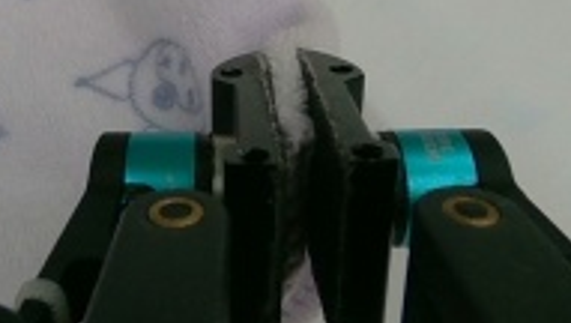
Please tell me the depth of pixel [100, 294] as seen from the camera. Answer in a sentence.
From where the picture was taken, pixel [100, 294] is about 5.8 cm away.
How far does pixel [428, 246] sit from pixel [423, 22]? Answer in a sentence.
The real-world distance between pixel [423, 22] and pixel [428, 246] is approximately 12.0 cm.
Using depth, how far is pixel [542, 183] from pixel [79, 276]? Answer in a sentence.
The Euclidean distance from pixel [542, 183] to pixel [79, 276] measures 12.9 cm.
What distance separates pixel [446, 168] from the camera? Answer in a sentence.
From the lens, pixel [446, 168] is about 8.5 cm away.
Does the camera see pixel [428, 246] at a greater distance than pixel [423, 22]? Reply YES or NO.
NO
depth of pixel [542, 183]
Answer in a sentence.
The image puts pixel [542, 183] at a depth of 16.9 cm.
